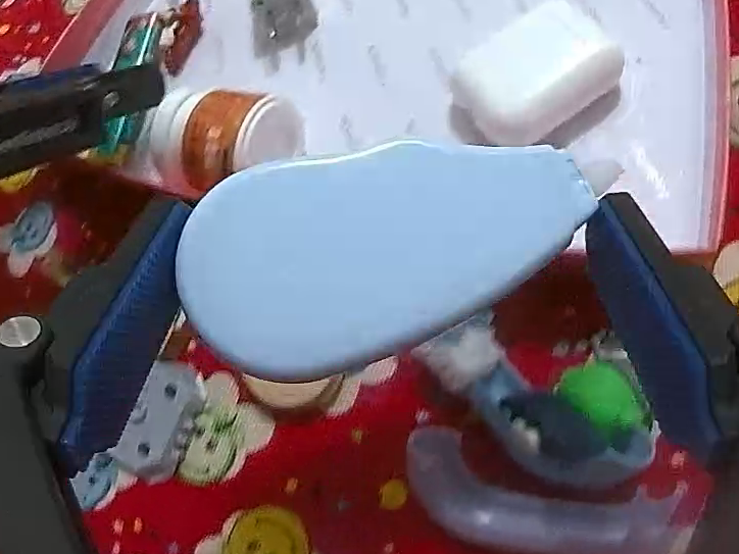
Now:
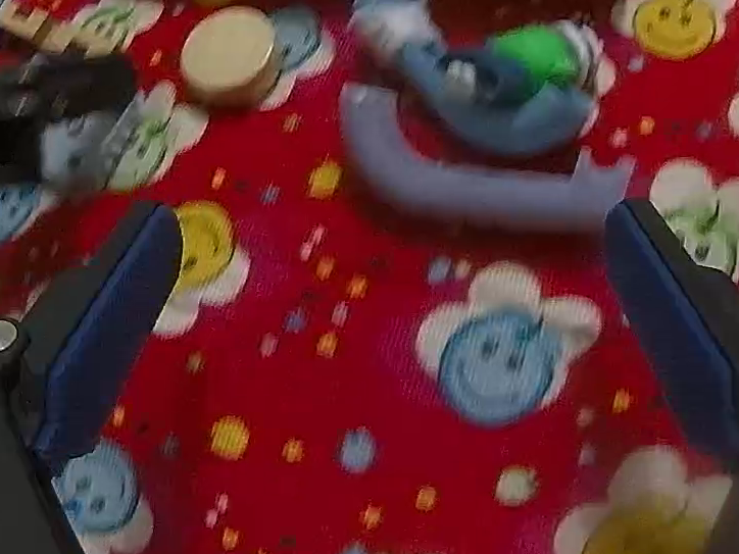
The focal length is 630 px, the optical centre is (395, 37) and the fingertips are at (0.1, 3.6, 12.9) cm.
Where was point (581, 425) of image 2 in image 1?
out of view
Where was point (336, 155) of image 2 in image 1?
[403, 477]
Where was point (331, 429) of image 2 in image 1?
out of view
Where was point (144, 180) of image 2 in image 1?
[217, 477]
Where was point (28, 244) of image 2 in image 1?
[111, 516]
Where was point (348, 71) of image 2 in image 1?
[411, 384]
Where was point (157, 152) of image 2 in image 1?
[227, 451]
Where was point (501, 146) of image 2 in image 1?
[561, 479]
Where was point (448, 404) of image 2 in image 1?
out of view
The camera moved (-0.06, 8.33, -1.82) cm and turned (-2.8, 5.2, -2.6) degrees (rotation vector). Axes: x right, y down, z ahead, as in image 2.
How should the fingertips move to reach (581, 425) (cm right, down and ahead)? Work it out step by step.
Same point in image 1: out of view, so can't triangulate
Estimated depth: about 11.5 cm
Right of the camera: about 4.1 cm
Down from the camera: about 8.6 cm
Offset = (right, down, depth) - fingertips = (4.1, 8.6, 11.5) - (0.1, 3.6, 12.9) = (4.0, 5.0, -1.4) cm
Would closing now pinch that exact spot? no
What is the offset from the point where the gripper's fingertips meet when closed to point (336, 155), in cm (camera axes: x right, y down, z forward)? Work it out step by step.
Same point in image 1: (403, 477)
Lens distortion: too large to triangulate
Estimated depth: about 17.1 cm
Right of the camera = (x - centre x) * depth / focal length = (336 - 395) * 17.1 / 630 = -1.6 cm
Down from the camera = (y - centre y) * depth / focal length = (155 - 37) * 17.1 / 630 = 3.2 cm
Offset = (right, down, depth) - fingertips = (-1.6, 3.2, 17.1) - (0.1, 3.6, 12.9) = (-1.7, -0.4, 4.2) cm
Would closing now pinch that exact spot? no
